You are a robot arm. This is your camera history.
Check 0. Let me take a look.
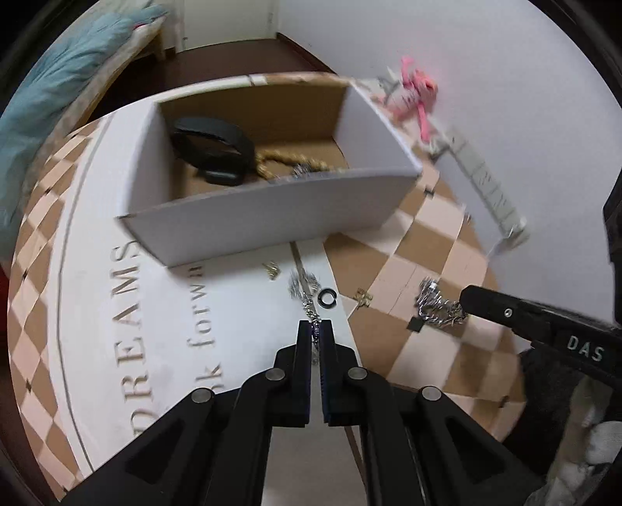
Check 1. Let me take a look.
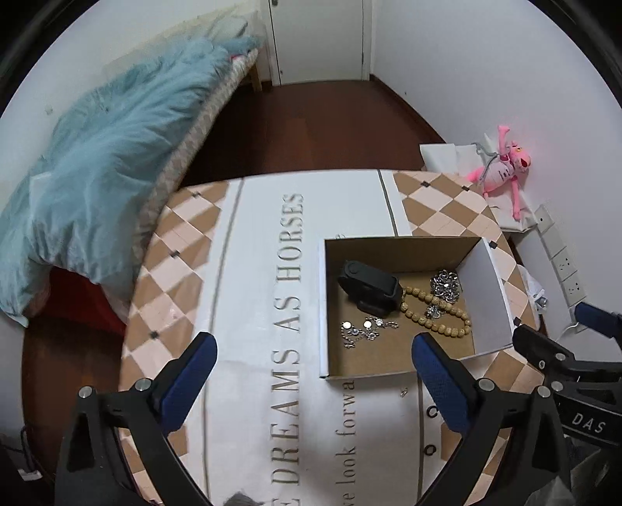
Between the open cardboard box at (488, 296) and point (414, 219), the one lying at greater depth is point (414, 219).
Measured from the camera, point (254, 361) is 9.1 inches away.
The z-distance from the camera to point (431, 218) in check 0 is 8.5 inches.
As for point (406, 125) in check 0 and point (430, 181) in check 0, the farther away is point (406, 125) in check 0.
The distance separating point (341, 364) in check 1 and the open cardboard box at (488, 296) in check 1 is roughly 6.7 inches.
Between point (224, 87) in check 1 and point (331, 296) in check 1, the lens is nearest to point (331, 296) in check 1.
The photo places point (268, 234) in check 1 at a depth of 12.2 inches.
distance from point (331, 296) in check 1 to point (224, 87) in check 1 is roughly 40.6 inches
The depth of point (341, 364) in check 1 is 8.8 inches.
